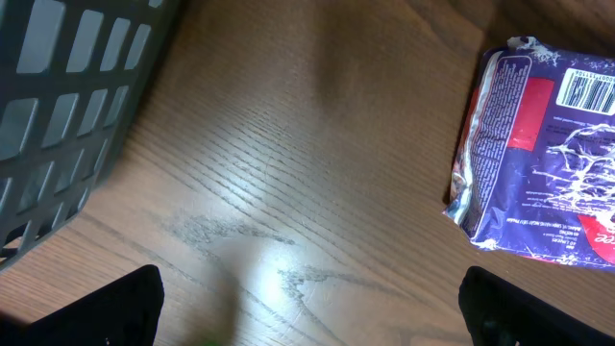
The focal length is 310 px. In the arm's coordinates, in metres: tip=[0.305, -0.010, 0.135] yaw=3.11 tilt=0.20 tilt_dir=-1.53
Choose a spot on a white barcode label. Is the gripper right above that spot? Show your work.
White barcode label: at (586, 94)
Where the gripper would land: (311, 168)
Gap right in the image ≈ 0.146 m
Gap up in the image ≈ 0.057 m
Image right, in the arm's axes = (cos(yaw), sin(yaw)) = (cos(3.11), sin(3.11)) = (-1.000, 0.032)
Image up, in the arm's axes = (-sin(yaw), cos(yaw)) = (-0.032, -1.000)
Move = gap right × image right + gap up × image up = 0.146 × (-1.000, 0.032) + 0.057 × (-0.032, -1.000) = (-0.148, -0.052) m
Goal = tip + move = (0.305, -0.010) + (-0.148, -0.052) = (0.157, -0.062) m
Length of the move = √((-0.148)² + (-0.052)²) = 0.157 m
Lined up (within 0.02 m)? 0.157 ≥ 0.02, so no
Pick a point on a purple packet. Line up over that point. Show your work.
Purple packet: at (530, 208)
Where the gripper would land: (311, 168)
Gap right in the image ≈ 0.127 m
Gap up in the image ≈ -0.007 m
Image right, in the arm's axes = (cos(yaw), sin(yaw)) = (cos(3.11), sin(3.11)) = (-1.000, 0.032)
Image up, in the arm's axes = (-sin(yaw), cos(yaw)) = (-0.032, -1.000)
Move = gap right × image right + gap up × image up = 0.127 × (-1.000, 0.032) + (-0.007) × (-0.032, -1.000) = (-0.127, 0.011) m
Goal = tip + move = (0.305, -0.010) + (-0.127, 0.011) = (0.178, 0.001) m
Length of the move = √((-0.127)² + 0.011²) = 0.127 m
Lined up before the move (within 0.02 m)? 0.127 ≥ 0.02, so no
